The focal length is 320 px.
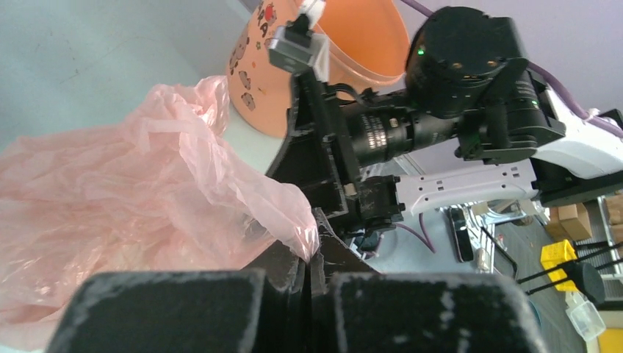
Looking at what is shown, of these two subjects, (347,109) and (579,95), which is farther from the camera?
(579,95)

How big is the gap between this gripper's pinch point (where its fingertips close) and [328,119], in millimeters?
88

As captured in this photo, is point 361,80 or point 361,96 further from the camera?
point 361,80

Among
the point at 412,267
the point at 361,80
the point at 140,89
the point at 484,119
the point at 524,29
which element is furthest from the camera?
the point at 412,267

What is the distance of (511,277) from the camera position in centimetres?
276.3

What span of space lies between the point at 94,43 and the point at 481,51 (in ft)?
1.662

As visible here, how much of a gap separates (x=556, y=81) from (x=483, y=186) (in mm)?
197

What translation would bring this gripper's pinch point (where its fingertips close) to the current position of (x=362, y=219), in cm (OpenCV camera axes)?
(8.7, 5.4, 39.5)

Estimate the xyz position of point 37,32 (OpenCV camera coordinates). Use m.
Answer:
(-0.363, -0.191, 0.413)

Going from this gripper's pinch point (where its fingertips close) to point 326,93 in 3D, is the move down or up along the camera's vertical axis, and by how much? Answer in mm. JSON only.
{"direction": "up", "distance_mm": 76}

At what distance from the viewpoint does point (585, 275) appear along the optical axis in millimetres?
2120

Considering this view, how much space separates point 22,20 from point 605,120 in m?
0.712

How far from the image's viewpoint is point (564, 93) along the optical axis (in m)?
0.306

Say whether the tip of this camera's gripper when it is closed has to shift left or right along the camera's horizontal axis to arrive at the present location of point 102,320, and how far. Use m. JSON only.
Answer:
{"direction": "left", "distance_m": 0.019}

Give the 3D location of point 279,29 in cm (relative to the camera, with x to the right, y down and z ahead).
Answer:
(-2.8, -12.2, 26.0)

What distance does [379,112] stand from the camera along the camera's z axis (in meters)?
0.255

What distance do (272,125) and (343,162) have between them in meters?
0.349

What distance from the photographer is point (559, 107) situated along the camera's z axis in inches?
11.71

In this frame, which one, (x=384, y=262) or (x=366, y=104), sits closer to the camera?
(x=366, y=104)

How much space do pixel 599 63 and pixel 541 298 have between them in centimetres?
317.4

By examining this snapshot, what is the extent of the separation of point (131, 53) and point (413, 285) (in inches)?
22.50

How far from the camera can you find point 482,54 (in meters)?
0.198

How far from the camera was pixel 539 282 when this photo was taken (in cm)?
283.9

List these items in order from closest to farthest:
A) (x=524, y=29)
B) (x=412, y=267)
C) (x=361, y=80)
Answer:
(x=361, y=80)
(x=524, y=29)
(x=412, y=267)

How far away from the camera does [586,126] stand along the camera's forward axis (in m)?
0.317

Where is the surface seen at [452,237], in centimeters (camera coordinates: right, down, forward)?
(38.0, 16.2, 85.5)

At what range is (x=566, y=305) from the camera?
320.1 cm
